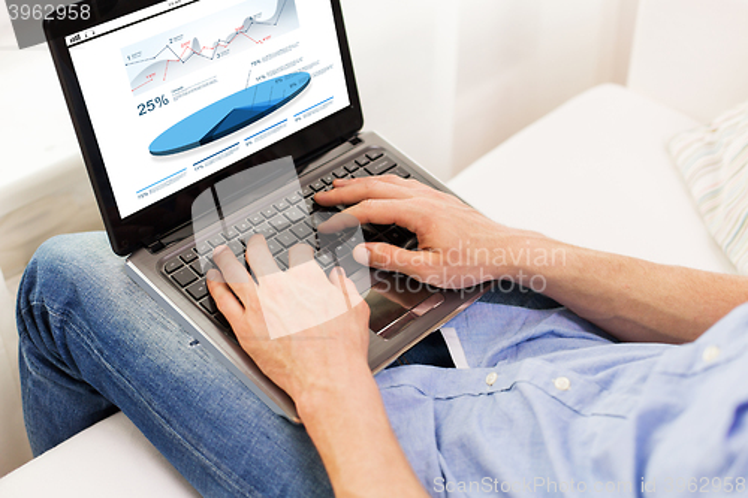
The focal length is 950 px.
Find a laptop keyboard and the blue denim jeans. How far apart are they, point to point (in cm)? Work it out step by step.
Laptop keyboard: at (287, 234), depth ≈ 107.1 cm
Blue denim jeans: at (157, 377), depth ≈ 99.1 cm
Gap across the image ≈ 19.8 cm
Depth gap = 107.1 − 99.1 = 8.0 cm
Distance = √(gap across the image² + depth gap²) = √(19.8² + 8.0²) = 21.4 cm
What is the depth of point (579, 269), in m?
1.06
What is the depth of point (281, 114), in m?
1.12
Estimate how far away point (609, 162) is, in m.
1.42
